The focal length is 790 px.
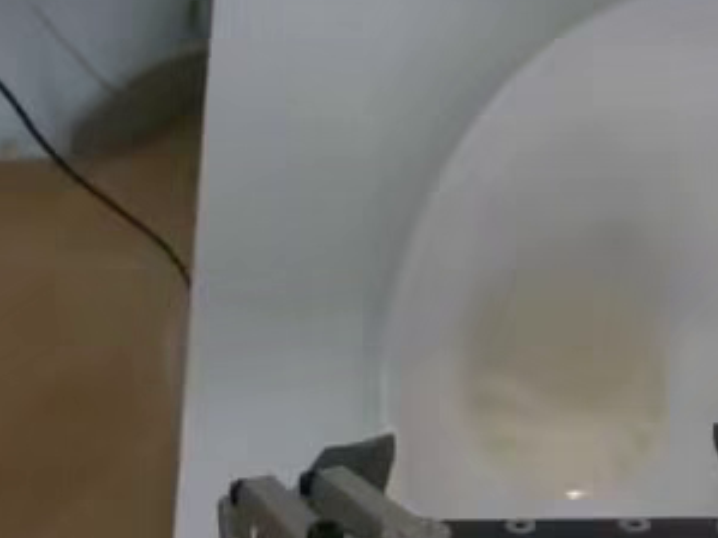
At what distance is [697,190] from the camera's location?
292 mm

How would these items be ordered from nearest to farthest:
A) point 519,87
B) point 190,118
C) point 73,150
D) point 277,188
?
point 519,87 → point 277,188 → point 73,150 → point 190,118

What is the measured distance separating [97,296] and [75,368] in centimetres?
9.3

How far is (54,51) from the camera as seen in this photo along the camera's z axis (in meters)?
0.841

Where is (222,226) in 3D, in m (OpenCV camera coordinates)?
(-0.049, -0.016, 0.313)

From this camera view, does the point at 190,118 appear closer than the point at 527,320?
No

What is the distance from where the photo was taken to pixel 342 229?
0.309 metres

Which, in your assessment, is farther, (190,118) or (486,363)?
(190,118)

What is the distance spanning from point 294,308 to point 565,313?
10.3 centimetres

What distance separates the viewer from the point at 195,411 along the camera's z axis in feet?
1.037

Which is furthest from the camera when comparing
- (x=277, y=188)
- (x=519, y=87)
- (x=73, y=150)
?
(x=73, y=150)

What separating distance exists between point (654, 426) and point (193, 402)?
17.8 cm

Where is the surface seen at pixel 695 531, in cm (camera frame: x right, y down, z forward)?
(6.8, 5.3, 15.0)

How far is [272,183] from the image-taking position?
31.0 cm

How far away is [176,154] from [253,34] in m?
0.752

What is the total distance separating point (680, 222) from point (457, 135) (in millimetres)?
94

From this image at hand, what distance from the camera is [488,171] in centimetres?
28.6

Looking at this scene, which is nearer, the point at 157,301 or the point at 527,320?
the point at 527,320

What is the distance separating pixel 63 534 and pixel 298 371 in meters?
0.883

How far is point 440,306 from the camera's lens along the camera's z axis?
292 mm

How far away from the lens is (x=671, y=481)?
298mm

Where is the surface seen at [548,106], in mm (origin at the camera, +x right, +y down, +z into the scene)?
(70, -60, 284)

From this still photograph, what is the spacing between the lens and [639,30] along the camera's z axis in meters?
0.276
